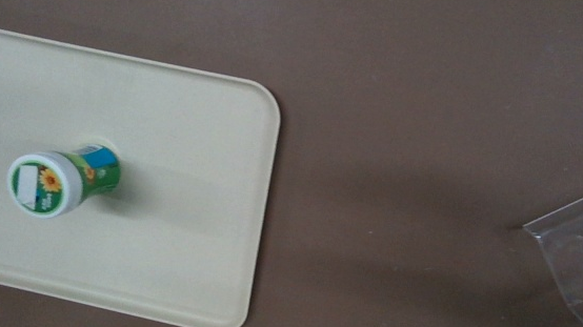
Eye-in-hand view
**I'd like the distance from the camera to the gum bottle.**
0.327 m.

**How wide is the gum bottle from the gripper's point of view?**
0.049 m.

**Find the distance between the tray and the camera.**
0.426 m.

